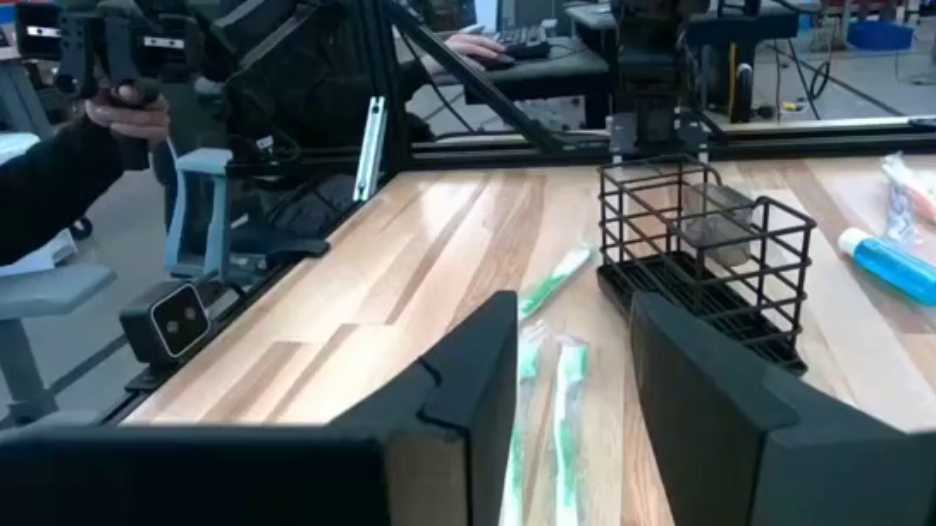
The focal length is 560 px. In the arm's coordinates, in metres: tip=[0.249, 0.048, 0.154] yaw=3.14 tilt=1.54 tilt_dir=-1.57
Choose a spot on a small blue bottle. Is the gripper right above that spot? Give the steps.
Small blue bottle: pixel (924, 282)
Going straight down, the gripper lands: below the image
Offset right in the image ≈ 0.260 m
Offset up in the image ≈ 0.251 m
Image right, in the arm's axes = (cos(yaw), sin(yaw)) = (cos(3.14), sin(3.14)) = (-1.000, 0.002)
Image up, in the arm's axes = (-sin(yaw), cos(yaw)) = (-0.002, -1.000)
Move = offset right × image right + offset up × image up = 0.260 × (-1.000, 0.002) + 0.251 × (-0.002, -1.000) = (-0.261, -0.250) m
New position = tip + move = (0.249, 0.048) + (-0.261, -0.250) = (-0.012, -0.202) m
Length of the move = √((-0.261)² + (-0.250)²) = 0.361 m
Lined up (within 0.02 m)? 0.361 ≥ 0.02, so no
